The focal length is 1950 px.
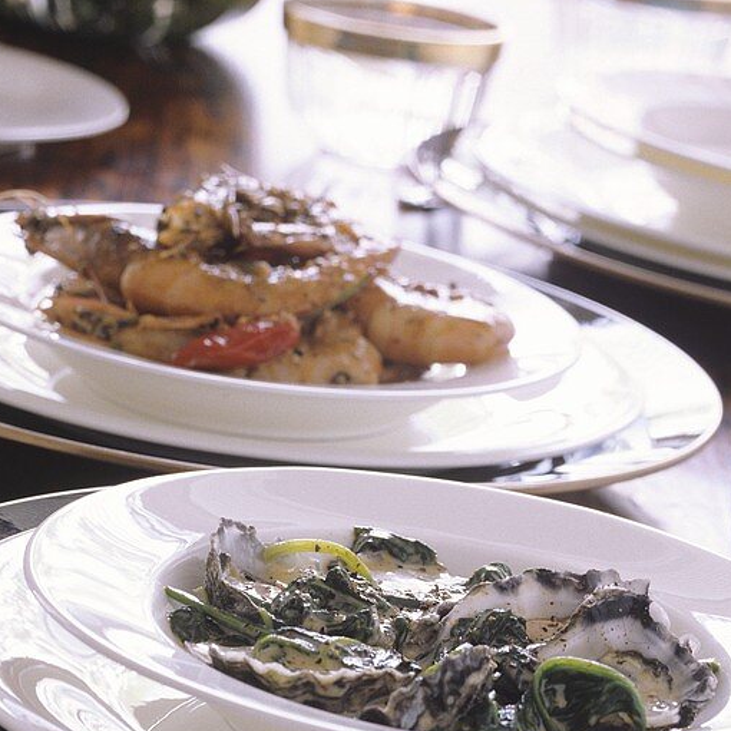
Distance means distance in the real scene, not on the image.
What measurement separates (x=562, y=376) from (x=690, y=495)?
86mm

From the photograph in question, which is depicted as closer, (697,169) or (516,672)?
(516,672)

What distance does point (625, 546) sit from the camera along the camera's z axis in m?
0.67

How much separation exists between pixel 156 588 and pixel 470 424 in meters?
0.34

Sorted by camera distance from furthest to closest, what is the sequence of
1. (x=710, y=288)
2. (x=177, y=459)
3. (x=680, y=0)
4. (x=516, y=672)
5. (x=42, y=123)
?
(x=680, y=0) → (x=42, y=123) → (x=710, y=288) → (x=177, y=459) → (x=516, y=672)

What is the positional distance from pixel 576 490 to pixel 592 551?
0.64 feet

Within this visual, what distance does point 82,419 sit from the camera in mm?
839

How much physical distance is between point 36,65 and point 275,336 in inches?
29.4

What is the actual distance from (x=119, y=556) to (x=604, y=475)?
302mm

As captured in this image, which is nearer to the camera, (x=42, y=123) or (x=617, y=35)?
(x=42, y=123)

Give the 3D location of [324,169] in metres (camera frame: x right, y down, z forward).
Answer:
(-0.03, -0.15, 1.46)

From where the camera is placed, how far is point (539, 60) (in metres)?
1.93

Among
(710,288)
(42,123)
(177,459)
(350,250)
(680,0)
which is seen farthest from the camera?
(680,0)

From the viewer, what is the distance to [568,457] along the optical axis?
879mm

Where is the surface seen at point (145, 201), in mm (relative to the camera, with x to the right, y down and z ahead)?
(-150, -112, 1341)

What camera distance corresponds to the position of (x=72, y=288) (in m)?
0.96

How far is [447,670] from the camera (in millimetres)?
548

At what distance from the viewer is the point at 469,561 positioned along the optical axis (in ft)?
2.21

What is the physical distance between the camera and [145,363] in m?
0.84

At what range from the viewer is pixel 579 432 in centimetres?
89

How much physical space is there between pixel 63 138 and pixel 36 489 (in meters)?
0.62

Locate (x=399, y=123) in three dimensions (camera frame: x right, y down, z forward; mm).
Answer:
(25, -179, 1439)

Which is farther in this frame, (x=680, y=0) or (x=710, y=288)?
(x=680, y=0)
